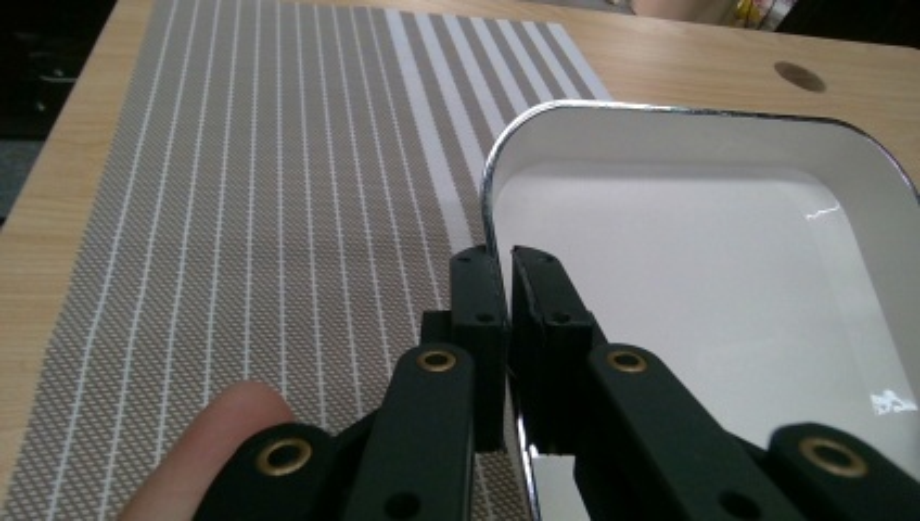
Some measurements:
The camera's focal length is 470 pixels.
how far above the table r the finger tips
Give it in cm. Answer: 8.1 centimetres
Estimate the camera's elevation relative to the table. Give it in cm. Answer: 17.0 centimetres
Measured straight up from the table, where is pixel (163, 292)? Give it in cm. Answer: 0.0 centimetres
